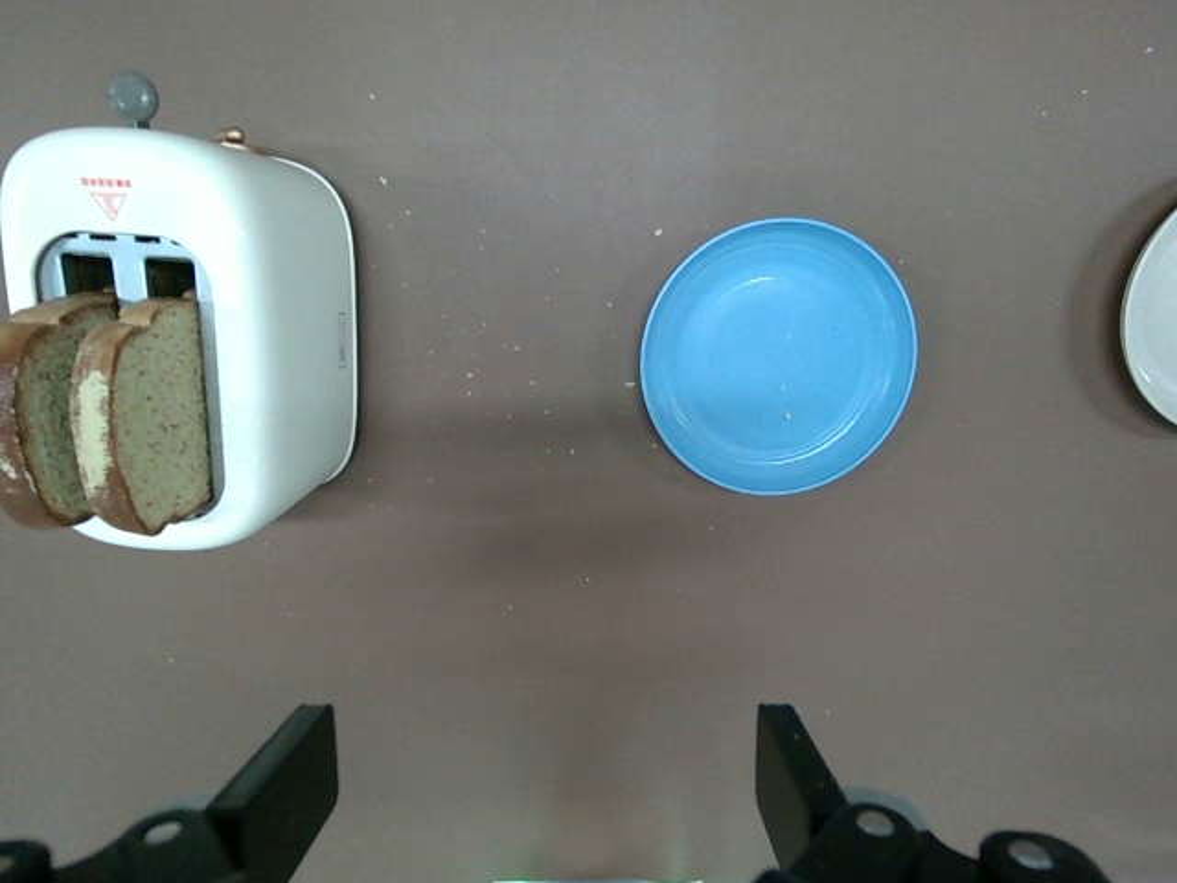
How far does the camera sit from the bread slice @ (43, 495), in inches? 12.5 inches
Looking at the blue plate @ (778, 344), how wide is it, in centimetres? 19.9 centimetres
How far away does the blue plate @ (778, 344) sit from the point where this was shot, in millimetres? 521 millimetres
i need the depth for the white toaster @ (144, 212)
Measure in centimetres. 34.6 centimetres
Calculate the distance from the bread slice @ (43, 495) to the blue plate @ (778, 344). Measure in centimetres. 44.4 centimetres
